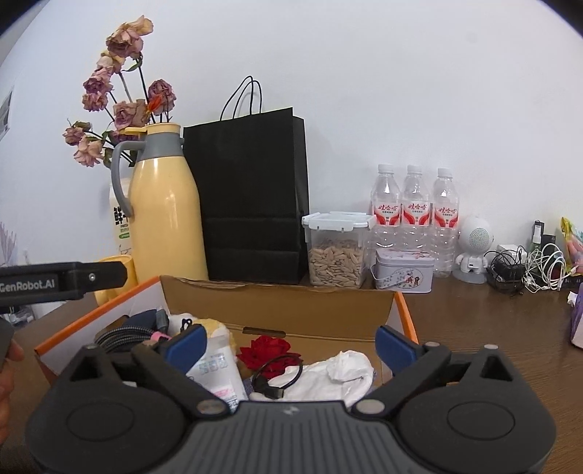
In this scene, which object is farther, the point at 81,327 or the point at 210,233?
the point at 210,233

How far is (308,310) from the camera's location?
32.1 cm

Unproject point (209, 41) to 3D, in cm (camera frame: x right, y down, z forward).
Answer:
(-21.5, -57.7, 50.5)

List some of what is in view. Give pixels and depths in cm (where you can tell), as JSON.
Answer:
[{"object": "crumpled white cloth", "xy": [335, 376], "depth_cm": 16.9}, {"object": "clear tub", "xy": [337, 250]}, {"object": "small tin", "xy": [405, 270], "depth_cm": 44.0}, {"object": "thin black cord", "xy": [281, 376]}, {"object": "tissue pack", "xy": [219, 376], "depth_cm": 16.1}, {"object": "brown table", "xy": [492, 321], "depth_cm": 32.8}]

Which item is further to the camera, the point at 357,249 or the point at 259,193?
the point at 259,193

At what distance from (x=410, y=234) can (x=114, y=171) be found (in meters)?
0.540

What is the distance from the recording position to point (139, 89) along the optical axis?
1.919 ft

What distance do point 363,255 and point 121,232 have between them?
50.1 centimetres

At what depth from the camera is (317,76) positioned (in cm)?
48.9

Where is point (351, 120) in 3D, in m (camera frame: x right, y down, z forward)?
(0.125, -0.301, 0.506)

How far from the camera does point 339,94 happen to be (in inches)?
19.42

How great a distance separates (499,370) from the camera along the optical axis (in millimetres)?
66

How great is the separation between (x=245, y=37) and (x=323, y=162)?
0.391 metres

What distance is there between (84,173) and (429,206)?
3.487 ft

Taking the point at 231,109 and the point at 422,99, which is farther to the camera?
the point at 231,109

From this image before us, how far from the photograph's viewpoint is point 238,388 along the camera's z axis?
16.6 centimetres

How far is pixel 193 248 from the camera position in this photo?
1.472 feet

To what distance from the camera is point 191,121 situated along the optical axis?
22.98 inches
